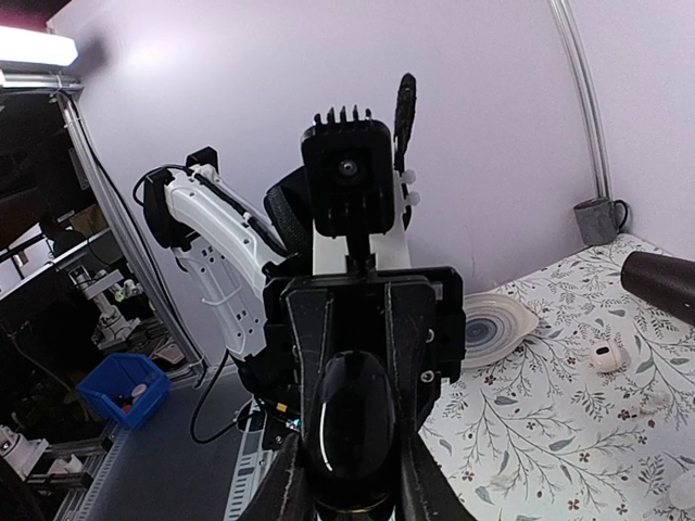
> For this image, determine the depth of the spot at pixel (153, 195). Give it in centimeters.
38.3 centimeters.
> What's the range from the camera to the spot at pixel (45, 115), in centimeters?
60.3 centimeters.
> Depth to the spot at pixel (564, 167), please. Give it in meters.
0.695 meters.
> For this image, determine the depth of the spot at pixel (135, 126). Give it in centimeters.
62.9 centimeters.
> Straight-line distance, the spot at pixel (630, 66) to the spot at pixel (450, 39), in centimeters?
34.9 centimeters.
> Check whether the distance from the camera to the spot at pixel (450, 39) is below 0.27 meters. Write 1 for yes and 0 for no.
0
